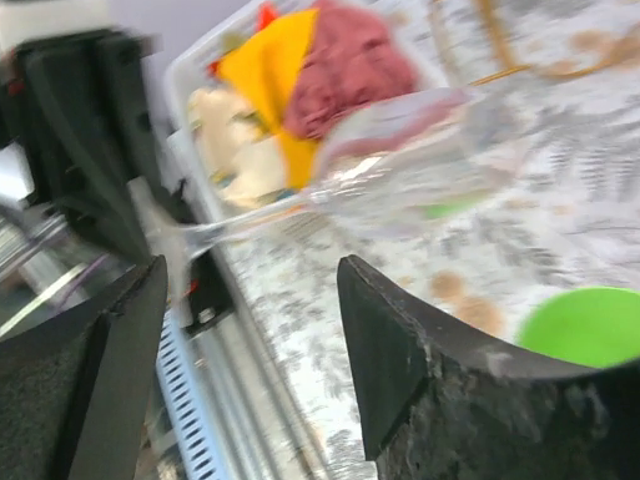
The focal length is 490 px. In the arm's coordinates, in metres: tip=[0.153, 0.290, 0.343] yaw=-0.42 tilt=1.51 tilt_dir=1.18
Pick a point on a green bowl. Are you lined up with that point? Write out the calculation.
Green bowl: at (588, 326)
Spot straight below the gripper: (458, 443)
Offset right in the picture ≈ 0.102 m
Offset up in the picture ≈ 0.031 m
Picture right, in the arm's axes = (cos(yaw), sin(yaw)) = (cos(-0.42), sin(-0.42)) = (0.913, -0.408)
Picture up, in the arm's axes = (-sin(yaw), cos(yaw)) = (0.408, 0.913)
Move = offset right × picture right + offset up × picture up = 0.102 × (0.913, -0.408) + 0.031 × (0.408, 0.913) = (0.106, -0.013) m
New position = tip + move = (0.153, 0.290) + (0.106, -0.013) = (0.259, 0.277) m
Distance to move = √(0.106² + (-0.013)²) = 0.107 m
Lined up (within 0.02 m)? 0.107 ≥ 0.02, so no
